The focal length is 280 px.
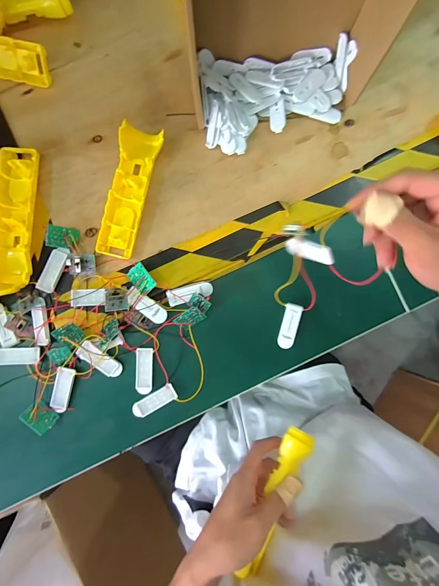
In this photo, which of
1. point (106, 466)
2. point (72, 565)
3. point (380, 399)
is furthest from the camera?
point (380, 399)

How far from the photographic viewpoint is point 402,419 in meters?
0.975

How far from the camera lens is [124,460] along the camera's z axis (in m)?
0.723

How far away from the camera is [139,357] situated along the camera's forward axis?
14.12 inches

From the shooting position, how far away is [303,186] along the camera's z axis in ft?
1.188

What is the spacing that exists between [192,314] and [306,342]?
0.504ft

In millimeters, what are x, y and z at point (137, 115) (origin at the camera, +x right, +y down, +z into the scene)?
(-108, -232, 365)

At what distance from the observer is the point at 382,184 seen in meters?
0.208

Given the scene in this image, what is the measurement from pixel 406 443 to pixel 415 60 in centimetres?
49.9

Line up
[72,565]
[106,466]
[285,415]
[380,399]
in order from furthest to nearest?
[380,399] → [106,466] → [72,565] → [285,415]

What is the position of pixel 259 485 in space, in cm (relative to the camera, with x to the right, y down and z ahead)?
(4.9, 23.5, 34.4)

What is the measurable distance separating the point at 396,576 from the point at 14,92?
634 mm

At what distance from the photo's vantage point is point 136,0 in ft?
1.182

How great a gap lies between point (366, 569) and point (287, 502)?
0.287 ft

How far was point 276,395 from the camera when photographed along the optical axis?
1.546 feet

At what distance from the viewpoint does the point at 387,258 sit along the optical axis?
239mm

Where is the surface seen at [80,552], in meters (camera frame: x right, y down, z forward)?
(-0.286, 0.532, 0.576)

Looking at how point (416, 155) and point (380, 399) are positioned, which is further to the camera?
point (380, 399)

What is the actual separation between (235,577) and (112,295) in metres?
0.338

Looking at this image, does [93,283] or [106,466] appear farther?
[106,466]

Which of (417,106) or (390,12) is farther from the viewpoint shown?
(417,106)

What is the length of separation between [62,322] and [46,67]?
12.33 inches

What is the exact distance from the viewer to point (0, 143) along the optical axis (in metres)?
0.351
